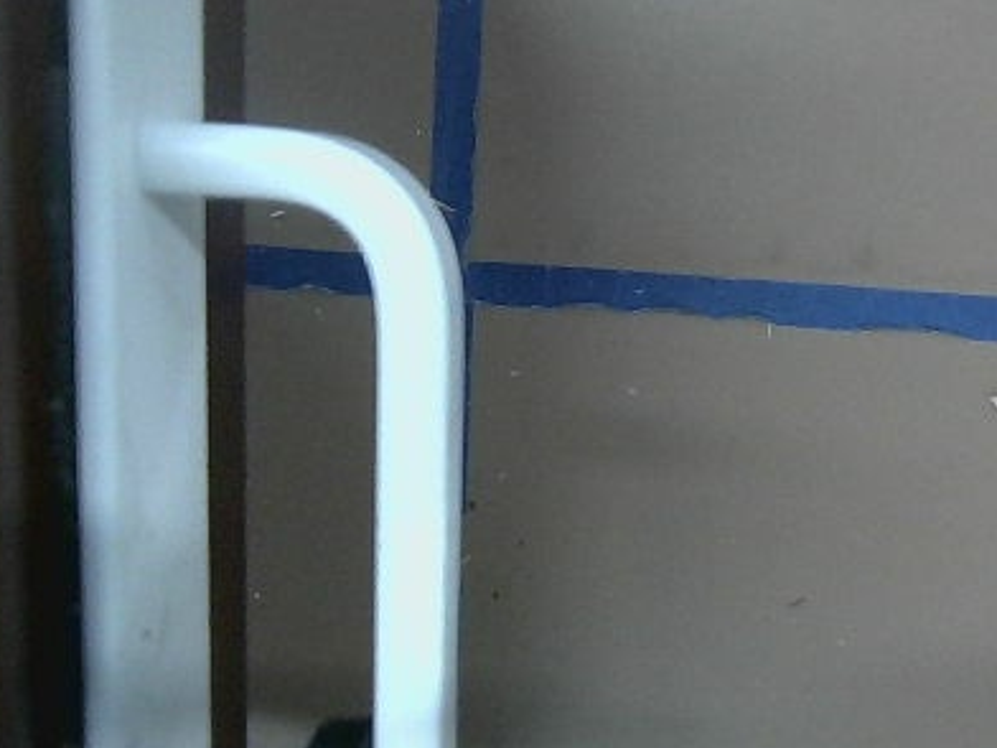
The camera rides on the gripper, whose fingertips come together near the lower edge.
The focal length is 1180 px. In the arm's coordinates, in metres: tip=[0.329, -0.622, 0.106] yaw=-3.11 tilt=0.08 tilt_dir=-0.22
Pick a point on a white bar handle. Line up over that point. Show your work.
White bar handle: at (148, 159)
Where the gripper would land: (752, 525)
Gap right in the picture ≈ -0.063 m
Gap up in the picture ≈ 0.078 m
Picture right, in the arm's axes = (cos(yaw), sin(yaw)) = (cos(-3.11), sin(-3.11)) = (-1.000, -0.032)
Picture up, in the arm's axes = (-sin(yaw), cos(yaw)) = (0.032, -1.000)
Move = gap right · picture right + gap up · picture up = -0.063 · (-1.000, -0.032) + 0.078 · (0.032, -1.000) = (0.065, -0.076) m
Target = tip + move = (0.329, -0.622) + (0.065, -0.076) = (0.394, -0.698) m
Length of the move = √(0.065² + (-0.076)²) = 0.100 m
Lined up already (within 0.02 m)? 0.100 ≥ 0.02, so no
